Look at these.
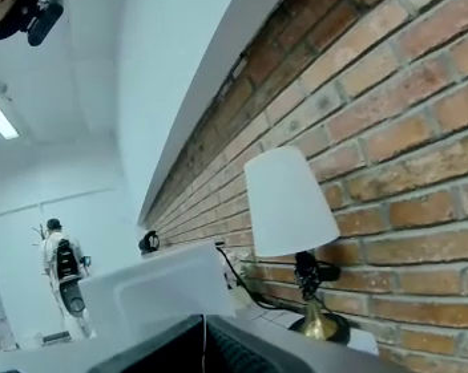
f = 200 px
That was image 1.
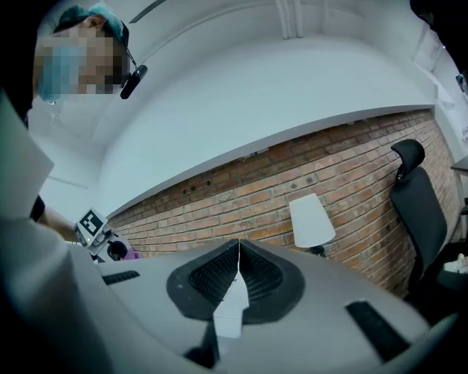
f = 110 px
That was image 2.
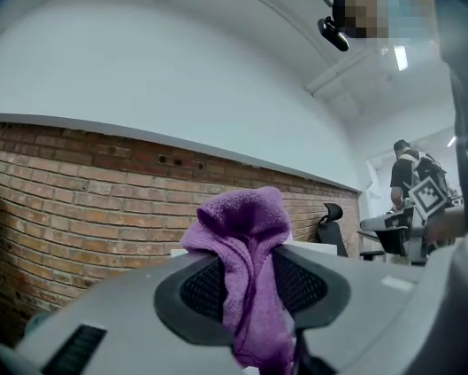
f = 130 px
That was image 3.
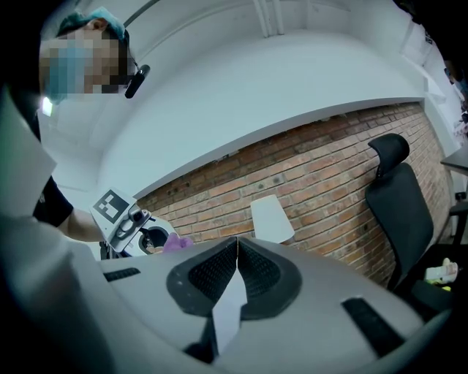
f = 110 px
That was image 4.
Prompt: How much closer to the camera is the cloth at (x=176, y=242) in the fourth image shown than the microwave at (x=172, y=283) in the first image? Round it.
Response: 0.21 metres

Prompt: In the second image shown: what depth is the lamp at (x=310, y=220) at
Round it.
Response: 0.34 metres

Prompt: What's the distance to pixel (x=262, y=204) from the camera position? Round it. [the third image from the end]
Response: 0.55 metres

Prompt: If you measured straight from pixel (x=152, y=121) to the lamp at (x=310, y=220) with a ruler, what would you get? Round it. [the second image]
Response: 1.41 metres

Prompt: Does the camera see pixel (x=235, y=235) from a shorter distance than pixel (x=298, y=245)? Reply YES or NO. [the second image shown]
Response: NO

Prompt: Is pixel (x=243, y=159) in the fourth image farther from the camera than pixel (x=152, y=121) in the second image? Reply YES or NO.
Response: NO

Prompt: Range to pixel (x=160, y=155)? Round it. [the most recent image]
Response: 0.66 metres

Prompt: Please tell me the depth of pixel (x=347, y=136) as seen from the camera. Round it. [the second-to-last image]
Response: 2.08 metres

